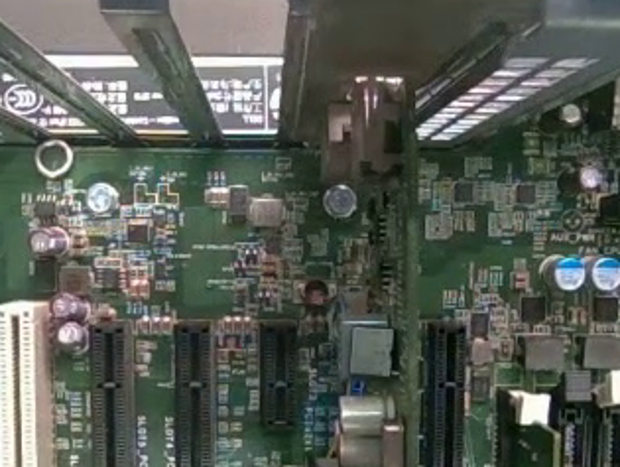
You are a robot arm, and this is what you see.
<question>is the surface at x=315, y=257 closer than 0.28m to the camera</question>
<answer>Yes.</answer>
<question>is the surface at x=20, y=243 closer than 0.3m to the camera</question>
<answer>Yes.</answer>
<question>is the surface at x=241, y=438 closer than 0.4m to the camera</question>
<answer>Yes.</answer>
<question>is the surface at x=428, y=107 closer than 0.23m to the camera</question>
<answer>Yes.</answer>
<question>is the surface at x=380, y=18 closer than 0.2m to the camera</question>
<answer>Yes.</answer>
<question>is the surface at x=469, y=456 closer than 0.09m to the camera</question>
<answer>No.</answer>
